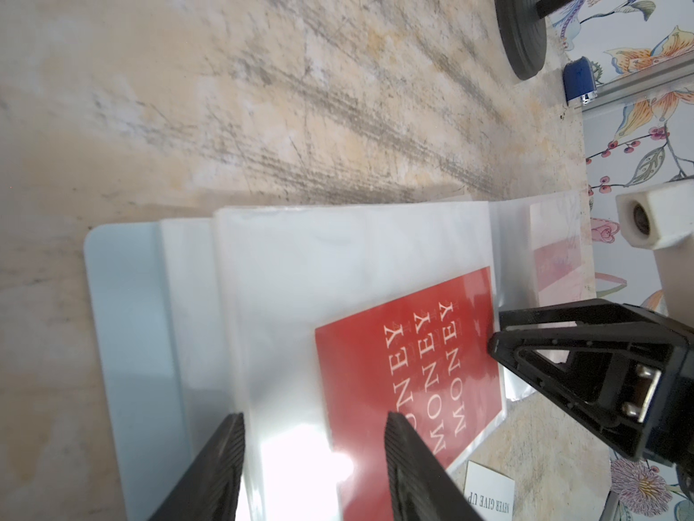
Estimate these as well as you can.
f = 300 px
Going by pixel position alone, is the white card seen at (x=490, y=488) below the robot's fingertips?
Yes.
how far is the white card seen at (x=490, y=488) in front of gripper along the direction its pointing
Approximately 0.064 meters.
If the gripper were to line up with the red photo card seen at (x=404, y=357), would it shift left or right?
I'd say right.
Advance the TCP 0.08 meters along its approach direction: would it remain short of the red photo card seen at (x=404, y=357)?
no
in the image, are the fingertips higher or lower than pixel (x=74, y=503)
The fingertips are higher in the image.
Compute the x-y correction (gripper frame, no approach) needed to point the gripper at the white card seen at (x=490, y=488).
Aligning the claw with the white card seen at (x=490, y=488) in the end effector's frame takes 0.126 meters to the right and 0.150 meters down.
